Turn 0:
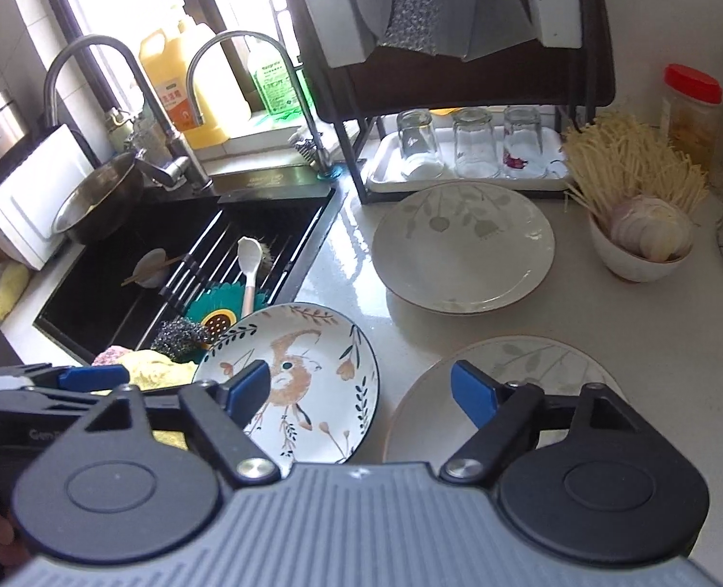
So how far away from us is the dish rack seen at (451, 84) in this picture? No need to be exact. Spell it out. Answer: Thirty-eight centimetres
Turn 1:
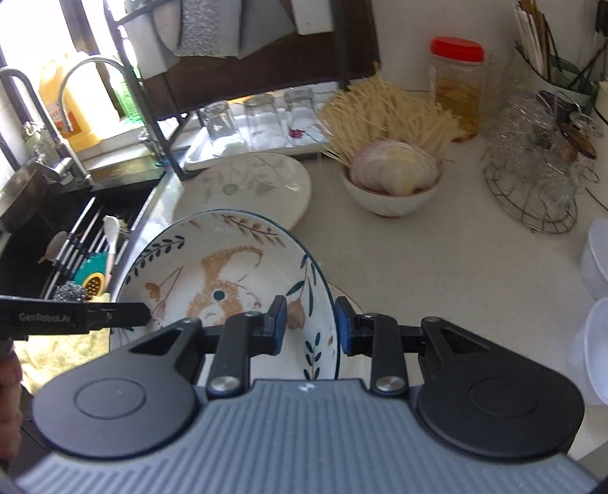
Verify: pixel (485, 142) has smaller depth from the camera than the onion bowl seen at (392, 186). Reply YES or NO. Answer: NO
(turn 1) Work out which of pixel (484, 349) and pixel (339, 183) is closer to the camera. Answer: Pixel (484, 349)
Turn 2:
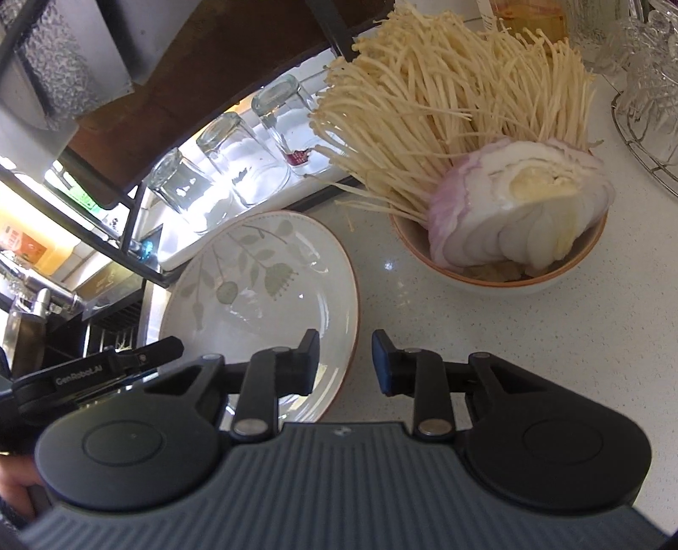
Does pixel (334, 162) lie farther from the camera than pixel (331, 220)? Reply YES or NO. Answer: NO
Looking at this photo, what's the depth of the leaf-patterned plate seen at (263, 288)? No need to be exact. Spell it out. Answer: Twenty-six centimetres
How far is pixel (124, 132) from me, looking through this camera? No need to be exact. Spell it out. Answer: Twenty-five centimetres
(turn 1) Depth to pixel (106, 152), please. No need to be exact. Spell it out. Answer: Sixty-two centimetres
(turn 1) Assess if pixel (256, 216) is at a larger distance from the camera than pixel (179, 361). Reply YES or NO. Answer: YES
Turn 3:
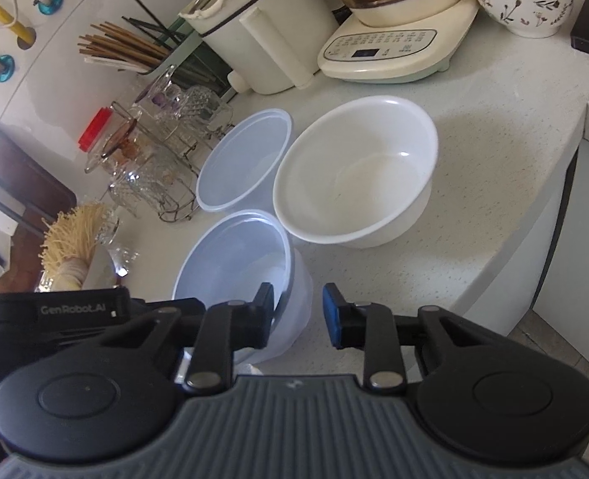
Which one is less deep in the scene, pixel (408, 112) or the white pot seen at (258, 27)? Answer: Pixel (408, 112)
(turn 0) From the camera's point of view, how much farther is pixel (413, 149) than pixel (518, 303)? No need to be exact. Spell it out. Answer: Fifteen centimetres
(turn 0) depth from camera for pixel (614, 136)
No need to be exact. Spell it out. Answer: Twenty-five centimetres
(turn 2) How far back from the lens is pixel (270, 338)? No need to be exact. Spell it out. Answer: Twenty-four centimetres
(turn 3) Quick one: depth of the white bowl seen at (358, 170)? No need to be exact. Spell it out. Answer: Twenty-five centimetres
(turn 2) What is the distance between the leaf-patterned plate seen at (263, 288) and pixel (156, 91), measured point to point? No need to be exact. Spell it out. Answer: Twenty-two centimetres
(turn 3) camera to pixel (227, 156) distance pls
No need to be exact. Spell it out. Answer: Thirty-three centimetres
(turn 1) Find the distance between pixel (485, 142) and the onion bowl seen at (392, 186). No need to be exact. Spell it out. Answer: Thirty centimetres
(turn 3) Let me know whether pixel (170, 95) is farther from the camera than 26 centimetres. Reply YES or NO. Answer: YES
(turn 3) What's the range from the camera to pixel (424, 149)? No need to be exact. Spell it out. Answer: Nineteen centimetres
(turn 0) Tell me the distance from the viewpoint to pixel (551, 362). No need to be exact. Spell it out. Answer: Twenty-five centimetres
